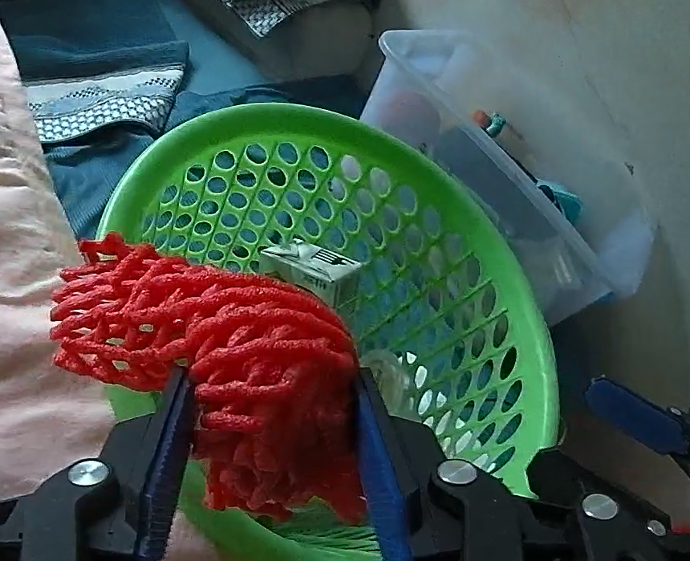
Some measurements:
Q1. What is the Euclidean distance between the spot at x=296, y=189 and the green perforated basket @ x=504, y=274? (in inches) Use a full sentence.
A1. A string stretched from the spot at x=296, y=189 to the green perforated basket @ x=504, y=274 would measure 6.0 inches.

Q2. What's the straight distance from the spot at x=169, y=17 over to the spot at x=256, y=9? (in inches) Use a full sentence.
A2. The distance of the spot at x=169, y=17 from the spot at x=256, y=9 is about 9.1 inches.

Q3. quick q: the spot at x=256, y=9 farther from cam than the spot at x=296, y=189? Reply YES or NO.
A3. YES.

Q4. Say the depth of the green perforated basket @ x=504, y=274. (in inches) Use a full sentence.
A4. In this image, the depth of the green perforated basket @ x=504, y=274 is roughly 12.8 inches.

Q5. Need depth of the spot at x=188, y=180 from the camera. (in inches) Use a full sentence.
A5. The range from the camera to the spot at x=188, y=180 is 10.1 inches.

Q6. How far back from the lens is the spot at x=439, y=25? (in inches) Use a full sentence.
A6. The distance from the camera to the spot at x=439, y=25 comes out to 32.3 inches.

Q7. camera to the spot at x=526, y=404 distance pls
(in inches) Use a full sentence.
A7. The distance from the camera to the spot at x=526, y=404 comes out to 11.2 inches.

